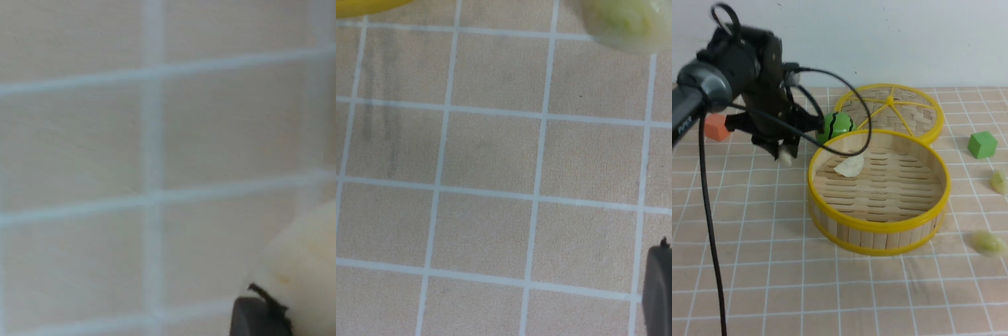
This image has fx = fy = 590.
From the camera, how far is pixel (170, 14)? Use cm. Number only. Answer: 17.9
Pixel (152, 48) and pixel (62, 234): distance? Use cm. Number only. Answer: 6.2
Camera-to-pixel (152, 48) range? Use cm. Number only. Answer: 17.9
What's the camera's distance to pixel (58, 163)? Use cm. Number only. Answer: 17.7
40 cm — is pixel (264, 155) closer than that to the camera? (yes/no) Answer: Yes.
